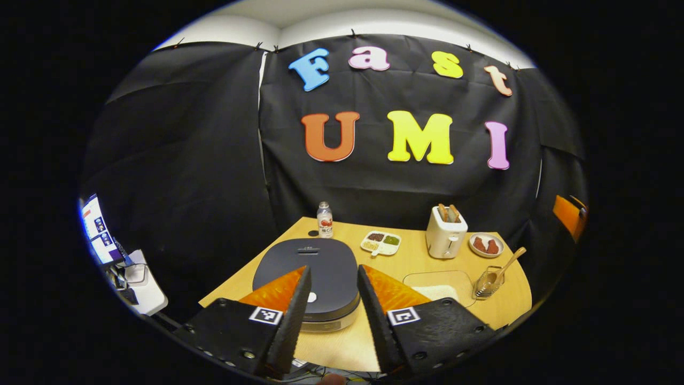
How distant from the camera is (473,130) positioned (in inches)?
24.87

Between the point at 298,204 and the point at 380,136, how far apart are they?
2.160 feet

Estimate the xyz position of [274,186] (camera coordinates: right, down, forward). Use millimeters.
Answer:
(-421, -59, 1025)

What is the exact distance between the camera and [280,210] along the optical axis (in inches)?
42.29

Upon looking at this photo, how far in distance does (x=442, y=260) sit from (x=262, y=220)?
102.7 centimetres

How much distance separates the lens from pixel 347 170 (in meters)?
0.90

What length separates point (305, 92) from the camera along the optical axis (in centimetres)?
80.5

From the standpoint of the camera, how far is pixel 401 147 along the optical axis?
802 mm

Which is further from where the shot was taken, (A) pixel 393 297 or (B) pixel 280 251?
(B) pixel 280 251

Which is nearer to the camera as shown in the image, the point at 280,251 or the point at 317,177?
the point at 280,251

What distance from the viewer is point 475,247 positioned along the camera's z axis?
1.745ft

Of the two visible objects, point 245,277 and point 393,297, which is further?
point 245,277

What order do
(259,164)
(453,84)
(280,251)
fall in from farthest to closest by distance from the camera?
(259,164) → (453,84) → (280,251)

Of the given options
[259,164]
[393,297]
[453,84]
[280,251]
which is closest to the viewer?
[393,297]

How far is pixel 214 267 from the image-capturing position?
0.70 meters

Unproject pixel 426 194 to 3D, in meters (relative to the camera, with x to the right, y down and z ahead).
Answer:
(0.453, -0.001, 0.826)

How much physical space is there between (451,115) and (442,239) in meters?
0.71

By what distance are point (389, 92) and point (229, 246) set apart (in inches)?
51.93

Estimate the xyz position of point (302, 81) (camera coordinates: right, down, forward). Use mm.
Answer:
(-228, -762, 779)

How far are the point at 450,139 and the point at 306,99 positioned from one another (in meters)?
0.83

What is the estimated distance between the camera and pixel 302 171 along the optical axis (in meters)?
0.95

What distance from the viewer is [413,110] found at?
71.9cm

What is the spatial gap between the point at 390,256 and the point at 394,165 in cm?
50.7
